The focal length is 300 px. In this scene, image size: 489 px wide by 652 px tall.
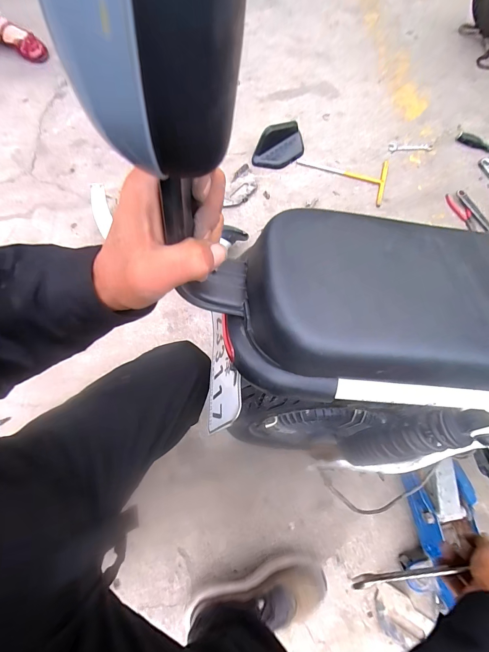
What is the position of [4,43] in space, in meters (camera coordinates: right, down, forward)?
(-0.847, -0.996, 1.072)

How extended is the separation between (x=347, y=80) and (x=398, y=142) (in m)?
0.317

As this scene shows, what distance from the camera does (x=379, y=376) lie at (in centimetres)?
21.9

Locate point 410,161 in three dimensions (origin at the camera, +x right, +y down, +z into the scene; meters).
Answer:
(0.546, -0.541, 1.001)

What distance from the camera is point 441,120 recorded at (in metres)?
1.052

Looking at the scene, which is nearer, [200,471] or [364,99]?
[200,471]

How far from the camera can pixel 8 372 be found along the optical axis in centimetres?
30.8

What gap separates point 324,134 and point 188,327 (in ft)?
2.671

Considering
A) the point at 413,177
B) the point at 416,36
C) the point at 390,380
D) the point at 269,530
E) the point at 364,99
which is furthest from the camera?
the point at 416,36

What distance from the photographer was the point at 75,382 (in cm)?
77.7

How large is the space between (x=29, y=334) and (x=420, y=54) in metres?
1.681

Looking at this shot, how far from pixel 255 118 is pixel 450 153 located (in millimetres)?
668

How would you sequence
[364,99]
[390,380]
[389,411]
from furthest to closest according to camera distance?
[364,99]
[389,411]
[390,380]

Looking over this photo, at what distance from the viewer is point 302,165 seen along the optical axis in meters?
0.976

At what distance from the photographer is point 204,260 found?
0.185 m

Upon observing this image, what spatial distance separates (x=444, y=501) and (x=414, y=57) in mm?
1521

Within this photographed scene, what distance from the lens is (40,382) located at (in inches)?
30.27

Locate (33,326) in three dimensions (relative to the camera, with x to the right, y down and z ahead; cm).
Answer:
(-17.7, 0.0, 25.5)

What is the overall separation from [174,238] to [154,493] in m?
0.700

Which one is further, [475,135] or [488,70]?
[488,70]

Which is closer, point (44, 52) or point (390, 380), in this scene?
point (390, 380)

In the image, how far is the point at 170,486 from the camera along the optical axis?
2.329ft

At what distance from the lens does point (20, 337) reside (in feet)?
0.878
